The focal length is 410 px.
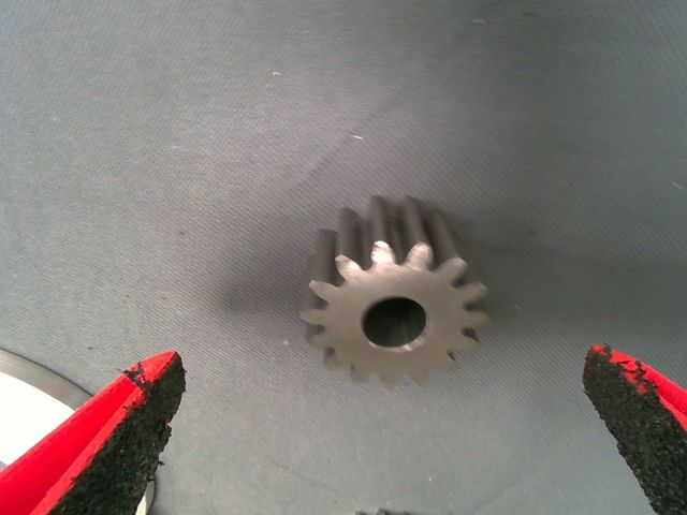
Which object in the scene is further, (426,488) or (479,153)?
(426,488)

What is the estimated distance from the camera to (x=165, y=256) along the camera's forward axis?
0.114 metres

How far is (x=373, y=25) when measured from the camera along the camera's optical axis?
0.088m

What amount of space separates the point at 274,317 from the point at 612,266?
0.324 ft

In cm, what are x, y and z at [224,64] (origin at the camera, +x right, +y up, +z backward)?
(-2.8, 4.2, -9.2)

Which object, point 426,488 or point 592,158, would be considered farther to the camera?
point 426,488

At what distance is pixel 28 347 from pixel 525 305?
152mm

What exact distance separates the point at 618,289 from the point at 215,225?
11.7 cm

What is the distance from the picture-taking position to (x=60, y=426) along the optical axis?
0.067 metres

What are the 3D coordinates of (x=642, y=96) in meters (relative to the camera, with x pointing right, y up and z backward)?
(0.068, 0.036, -0.095)

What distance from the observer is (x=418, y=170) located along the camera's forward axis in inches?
4.05

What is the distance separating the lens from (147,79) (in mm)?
93

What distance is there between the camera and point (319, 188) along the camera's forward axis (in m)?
0.105

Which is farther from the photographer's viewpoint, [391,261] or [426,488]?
[426,488]

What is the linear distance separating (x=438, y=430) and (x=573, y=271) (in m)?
0.074

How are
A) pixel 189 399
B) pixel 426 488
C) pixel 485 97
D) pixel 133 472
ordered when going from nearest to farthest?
pixel 133 472
pixel 485 97
pixel 189 399
pixel 426 488

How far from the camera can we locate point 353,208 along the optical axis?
0.354ft

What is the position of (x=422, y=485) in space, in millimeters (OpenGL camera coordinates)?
(29, -93, -162)

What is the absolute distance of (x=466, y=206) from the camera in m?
0.108

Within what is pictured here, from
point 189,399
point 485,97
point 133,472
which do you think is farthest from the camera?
point 189,399

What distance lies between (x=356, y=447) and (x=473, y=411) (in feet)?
0.147

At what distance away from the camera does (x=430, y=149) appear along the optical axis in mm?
101

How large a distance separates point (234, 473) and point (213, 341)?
2.56 inches
